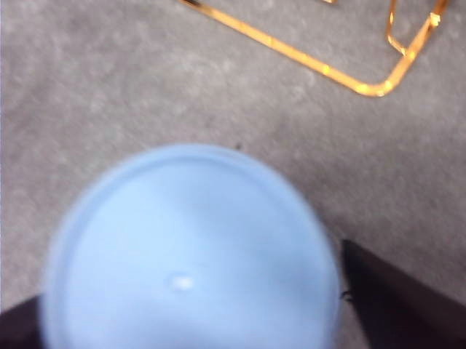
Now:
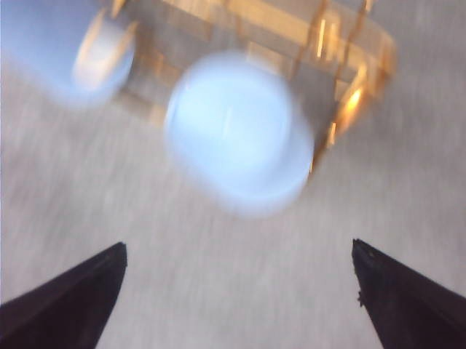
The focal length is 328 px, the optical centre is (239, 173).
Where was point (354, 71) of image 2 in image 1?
out of view
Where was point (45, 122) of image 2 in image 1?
[53, 12]
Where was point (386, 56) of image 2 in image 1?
out of view
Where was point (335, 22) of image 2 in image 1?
out of view
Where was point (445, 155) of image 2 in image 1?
out of view
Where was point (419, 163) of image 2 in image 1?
out of view
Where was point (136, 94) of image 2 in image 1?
out of view
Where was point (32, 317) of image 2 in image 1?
on the gripper
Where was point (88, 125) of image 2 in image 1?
[103, 13]
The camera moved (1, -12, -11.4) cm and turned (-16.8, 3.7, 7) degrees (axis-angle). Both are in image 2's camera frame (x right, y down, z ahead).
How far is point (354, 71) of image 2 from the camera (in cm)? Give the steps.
In image 1: out of view, so can't triangulate
Depth ≈ 27.3 cm
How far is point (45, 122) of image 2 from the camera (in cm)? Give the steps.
In image 1: (53, 12)
Lens distortion: small
Corrected for the turn = (53, 12) rotated by (16.8, -3.7, -7) degrees = (-52, -110)
Parallax in y = -110 − 122 = -232 px
Pixels from centre = -110 − 173 = -283 px
Depth = (focal length × move down − pixels from centre × move ahead) / parallax = (328 × (-12) − (-283) × (-11.4)) / (-232) = (-3936 − 3226.2) / (-232) = -7162.2 / (-232) = 30.9 cm
